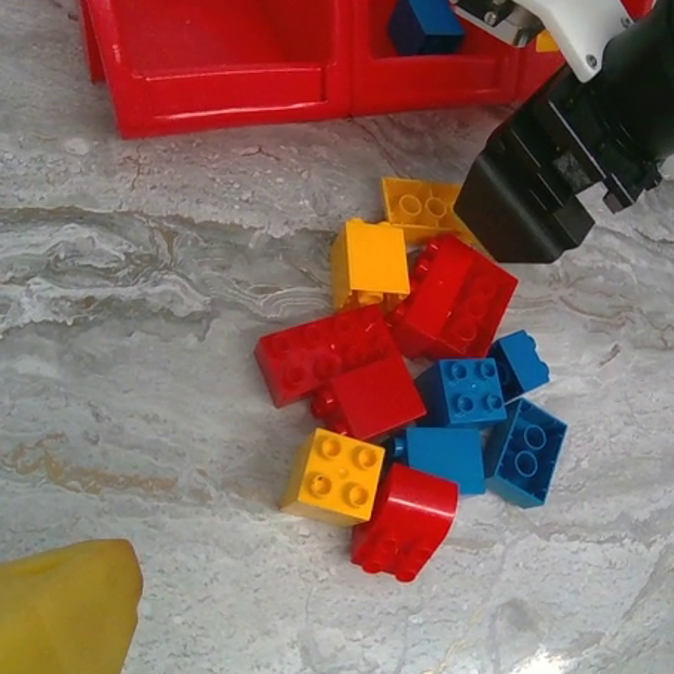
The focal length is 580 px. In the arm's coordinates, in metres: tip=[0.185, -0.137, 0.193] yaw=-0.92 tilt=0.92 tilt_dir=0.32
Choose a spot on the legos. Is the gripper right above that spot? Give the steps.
Legos: pixel (413, 403)
Where the gripper would land: (257, 587)
Gap right in the picture: about 0.059 m
Gap up in the picture: about 0.082 m
Picture right, in the arm's axes = (cos(yaw), sin(yaw)) = (cos(-0.92), sin(-0.92)) = (0.606, -0.796)
Picture up, in the arm's axes = (-sin(yaw), cos(yaw)) = (0.796, 0.606)
Move = gap right * picture right + gap up * picture up = 0.059 * (0.606, -0.796) + 0.082 * (0.796, 0.606) = (0.101, 0.003) m
Goal = tip + move = (0.185, -0.137) + (0.101, 0.003) = (0.286, -0.134) m
Length of the move = sqrt(0.101^2 + 0.003^2) = 0.101 m
Lined up (within 0.02 m)? 0.101 >= 0.02, so no
